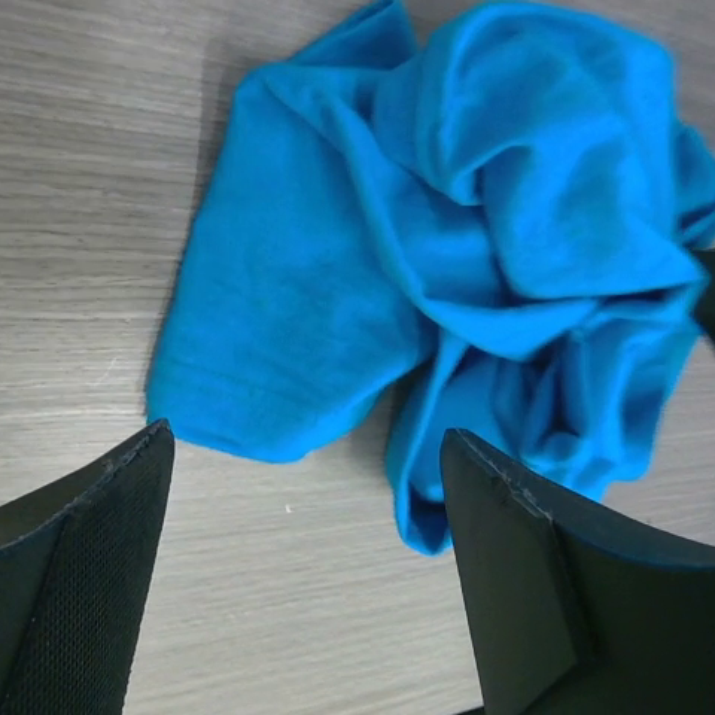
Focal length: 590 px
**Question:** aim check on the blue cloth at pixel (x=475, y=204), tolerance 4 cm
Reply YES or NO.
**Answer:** NO

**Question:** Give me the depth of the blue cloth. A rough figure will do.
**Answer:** The depth is 18 cm.

